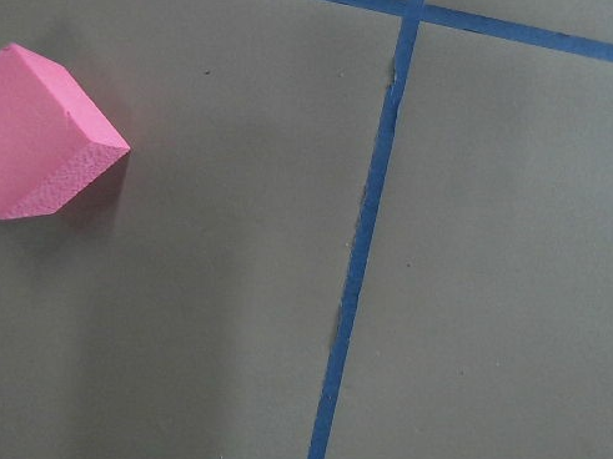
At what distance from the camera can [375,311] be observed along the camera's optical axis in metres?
0.343

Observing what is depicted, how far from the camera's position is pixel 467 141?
1.100 feet

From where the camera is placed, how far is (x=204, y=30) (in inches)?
13.10

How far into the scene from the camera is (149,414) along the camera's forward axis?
34.9cm

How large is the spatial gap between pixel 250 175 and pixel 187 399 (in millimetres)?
139

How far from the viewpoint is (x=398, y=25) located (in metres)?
0.331

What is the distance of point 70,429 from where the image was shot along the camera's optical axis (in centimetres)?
35.0

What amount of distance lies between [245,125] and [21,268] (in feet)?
0.514

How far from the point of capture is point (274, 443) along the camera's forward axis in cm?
35.0

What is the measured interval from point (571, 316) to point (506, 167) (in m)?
0.097

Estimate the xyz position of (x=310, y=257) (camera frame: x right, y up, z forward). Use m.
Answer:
(0.002, -0.017, 0.341)

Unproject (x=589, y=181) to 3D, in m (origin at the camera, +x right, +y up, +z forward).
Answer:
(0.167, 0.028, 0.336)

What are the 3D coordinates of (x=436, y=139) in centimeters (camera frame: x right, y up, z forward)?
(7.6, 5.3, 33.5)

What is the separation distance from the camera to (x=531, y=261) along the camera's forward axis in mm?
340

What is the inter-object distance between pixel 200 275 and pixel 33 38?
168mm

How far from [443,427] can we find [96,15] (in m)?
0.317

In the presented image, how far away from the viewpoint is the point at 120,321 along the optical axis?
0.345 meters

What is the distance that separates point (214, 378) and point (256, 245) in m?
0.084
